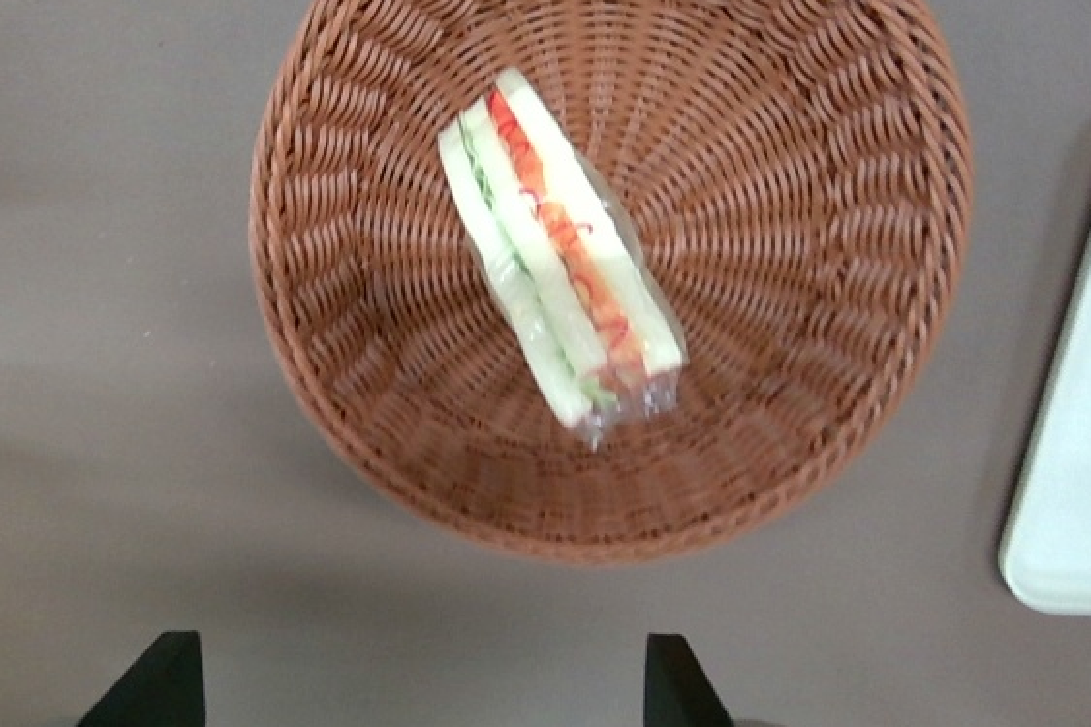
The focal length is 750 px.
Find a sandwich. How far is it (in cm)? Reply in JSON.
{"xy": [557, 258], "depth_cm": 26.7}
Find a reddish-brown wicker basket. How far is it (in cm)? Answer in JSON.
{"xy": [347, 384], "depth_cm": 35.0}
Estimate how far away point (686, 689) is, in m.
0.123
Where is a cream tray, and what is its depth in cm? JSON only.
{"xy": [1066, 512], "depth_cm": 39.4}
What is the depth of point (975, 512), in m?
0.399
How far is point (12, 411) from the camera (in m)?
0.409
